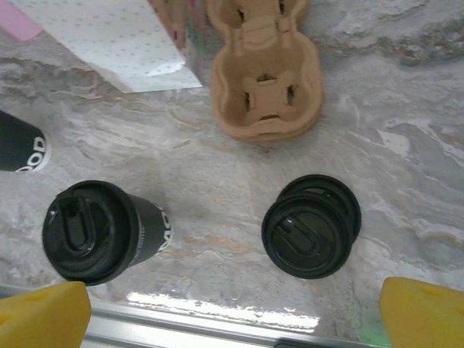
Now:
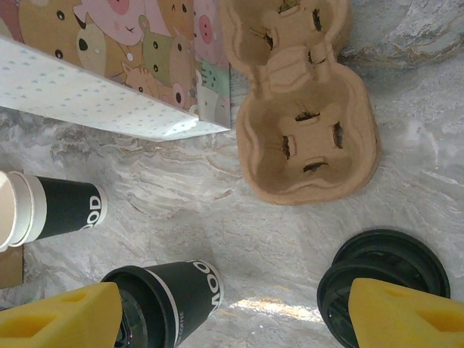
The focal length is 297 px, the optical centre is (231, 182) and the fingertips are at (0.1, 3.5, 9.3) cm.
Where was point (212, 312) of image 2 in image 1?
[161, 248]
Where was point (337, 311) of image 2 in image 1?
[280, 233]
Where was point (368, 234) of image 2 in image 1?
[306, 177]
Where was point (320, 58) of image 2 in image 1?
[285, 28]
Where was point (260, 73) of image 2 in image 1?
[234, 33]
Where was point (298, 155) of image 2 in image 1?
[256, 108]
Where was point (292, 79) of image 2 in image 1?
[262, 39]
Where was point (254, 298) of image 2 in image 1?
[202, 237]
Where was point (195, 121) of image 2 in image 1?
[181, 65]
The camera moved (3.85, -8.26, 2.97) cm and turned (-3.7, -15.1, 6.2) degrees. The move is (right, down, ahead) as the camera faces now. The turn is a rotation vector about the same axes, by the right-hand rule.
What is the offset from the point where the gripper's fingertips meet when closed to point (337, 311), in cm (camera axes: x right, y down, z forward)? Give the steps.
Match in image 1: (280, 233)
Lens distortion: small
With the camera's turn undone = (280, 233) rotated by (3.7, 15.1, -6.2) degrees = (370, 206)
Parallax in y = 206 - 311 = -105 px
Pixels from centre = 206 - 182 = 24 px
Depth = (focal length * move down - pixels from centre * move ahead) / parallax = (297 * (-8.26) - 24 * 2.97) / (-105) = (-2453.22 - 71.28) / (-105) = -2524.5 / (-105) = 24.0 cm
Right of the camera: about 8.7 cm
Down from the camera: about 10.5 cm
Offset = (right, down, depth) - fingertips = (8.7, 10.5, 24.0) - (0.1, 3.5, 9.3) = (8.6, 7.0, 14.7) cm
Is that point where the fingertips would close? no
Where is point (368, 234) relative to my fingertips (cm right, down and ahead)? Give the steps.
Match in image 1: (306, 177)
Lens distortion: small
With the camera's turn undone = (306, 177) rotated by (3.7, 15.1, -6.2) degrees = (396, 142)
Parallax in y = 142 - 234 = -92 px
Pixels from centre = 142 - 182 = -40 px
Depth = (focal length * move down - pixels from centre * move ahead) / parallax = (297 * (-8.26) - (-40) * 2.97) / (-92) = (-2453.22 - (-118.8)) / (-92) = -2334.42 / (-92) = 25.4 cm
Right of the camera = (x - centre x) * depth / focal length = (368 - 231) * 25.4 / 297 = 11.7 cm
Down from the camera = (y - centre y) * depth / focal length = (234 - 182) * 25.4 / 297 = 4.4 cm
Offset = (right, down, depth) - fingertips = (11.7, 4.4, 25.4) - (0.1, 3.5, 9.3) = (11.6, 0.9, 16.1) cm
Is that point where the fingertips would close? no
